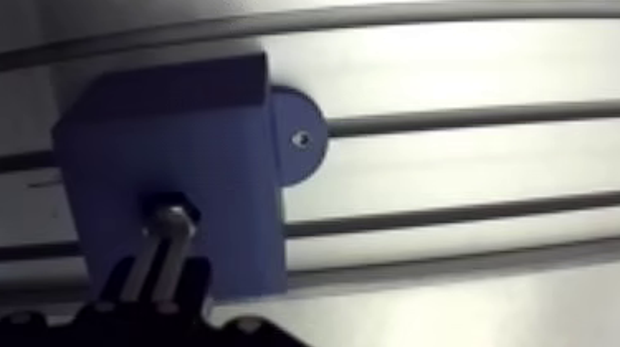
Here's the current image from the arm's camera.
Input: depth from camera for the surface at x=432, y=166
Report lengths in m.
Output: About 0.29 m
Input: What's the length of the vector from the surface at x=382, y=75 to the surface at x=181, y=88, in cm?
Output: About 9 cm
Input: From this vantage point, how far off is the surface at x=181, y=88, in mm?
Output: About 232 mm
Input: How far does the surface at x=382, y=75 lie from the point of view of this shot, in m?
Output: About 0.27 m
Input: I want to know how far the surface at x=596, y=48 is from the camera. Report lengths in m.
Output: About 0.27 m
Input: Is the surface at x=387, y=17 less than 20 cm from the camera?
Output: No
